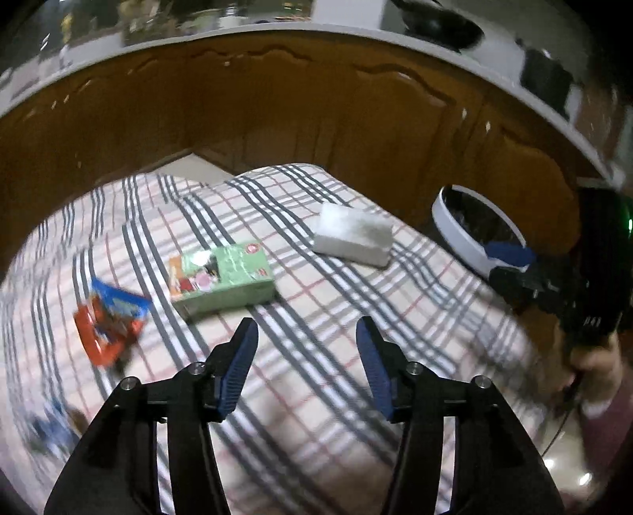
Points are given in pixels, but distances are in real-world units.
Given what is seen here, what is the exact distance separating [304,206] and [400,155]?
494mm

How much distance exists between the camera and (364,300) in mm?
223

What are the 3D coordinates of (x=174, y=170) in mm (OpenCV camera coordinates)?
(-751, -517, 1200)

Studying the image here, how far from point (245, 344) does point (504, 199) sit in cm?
72.5

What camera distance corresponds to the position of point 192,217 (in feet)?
0.856

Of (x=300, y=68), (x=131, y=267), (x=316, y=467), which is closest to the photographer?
(x=316, y=467)

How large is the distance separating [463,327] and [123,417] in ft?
0.906

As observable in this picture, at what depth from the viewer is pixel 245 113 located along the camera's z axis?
89.0 cm

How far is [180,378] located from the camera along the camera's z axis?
6.8cm

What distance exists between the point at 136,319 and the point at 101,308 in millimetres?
47

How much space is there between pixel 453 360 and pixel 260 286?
188 mm

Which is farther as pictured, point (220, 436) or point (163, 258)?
point (163, 258)

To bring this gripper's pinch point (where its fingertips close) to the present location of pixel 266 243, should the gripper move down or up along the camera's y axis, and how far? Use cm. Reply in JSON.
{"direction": "up", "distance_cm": 5.3}

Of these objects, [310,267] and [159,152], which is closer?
[310,267]

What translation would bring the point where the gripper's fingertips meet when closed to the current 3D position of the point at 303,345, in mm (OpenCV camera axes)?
(-1, 33, 59)

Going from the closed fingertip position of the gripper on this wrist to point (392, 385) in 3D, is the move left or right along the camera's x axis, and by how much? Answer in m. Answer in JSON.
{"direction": "right", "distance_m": 0.028}

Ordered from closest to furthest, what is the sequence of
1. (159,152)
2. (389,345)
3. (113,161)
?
(389,345), (113,161), (159,152)

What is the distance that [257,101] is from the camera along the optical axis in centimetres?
81.7

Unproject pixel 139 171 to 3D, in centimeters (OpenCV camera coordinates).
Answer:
(-95.2, -51.4, 110.3)

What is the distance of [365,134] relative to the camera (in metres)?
0.658

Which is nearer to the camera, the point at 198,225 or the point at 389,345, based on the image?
the point at 389,345

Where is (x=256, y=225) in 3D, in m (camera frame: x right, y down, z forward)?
(-0.054, -0.039, 0.269)

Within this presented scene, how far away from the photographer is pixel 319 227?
0.778 feet

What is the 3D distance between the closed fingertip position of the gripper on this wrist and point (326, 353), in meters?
0.072

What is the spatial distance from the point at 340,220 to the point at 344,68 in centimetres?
61.9

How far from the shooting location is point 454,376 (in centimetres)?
17.3

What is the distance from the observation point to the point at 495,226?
37.1 cm
